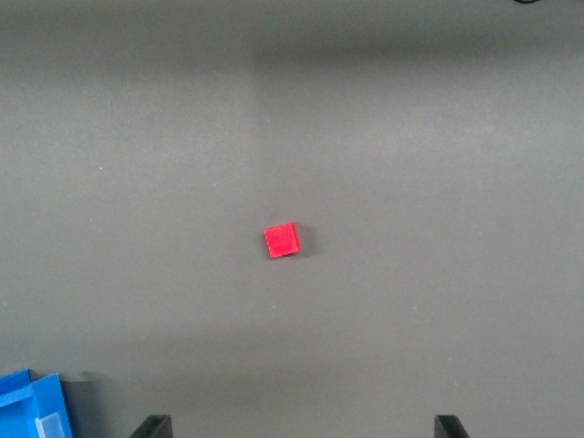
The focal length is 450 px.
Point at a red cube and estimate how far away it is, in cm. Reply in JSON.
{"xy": [283, 241], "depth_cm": 58.9}
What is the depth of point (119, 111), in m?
0.578
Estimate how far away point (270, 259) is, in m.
0.601
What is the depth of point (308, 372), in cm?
62.4
